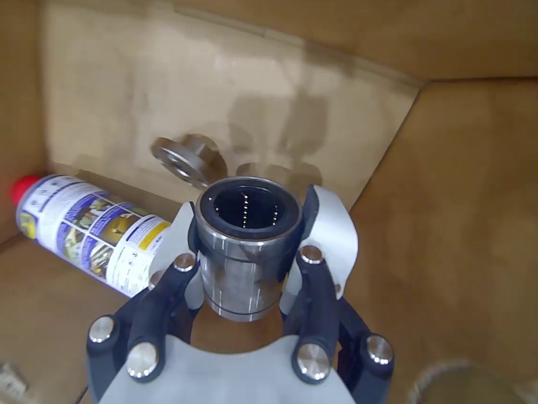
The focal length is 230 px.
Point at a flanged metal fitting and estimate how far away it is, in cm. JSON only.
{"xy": [188, 158], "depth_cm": 14.9}
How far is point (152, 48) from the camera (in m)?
0.157
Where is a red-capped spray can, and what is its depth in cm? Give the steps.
Position in the image: (86, 228)
Endpoints: (69, 263), (104, 191)
Size in the image = √((104 - 69)² + (263 - 191)²) = 80 px
Actual size ≈ 6.2 cm
Distance from the camera = focal length × actual size / size in the image = 230 × 6.2 / 80 = 17.8 cm
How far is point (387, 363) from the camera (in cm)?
6.1
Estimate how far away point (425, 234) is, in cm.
10.9
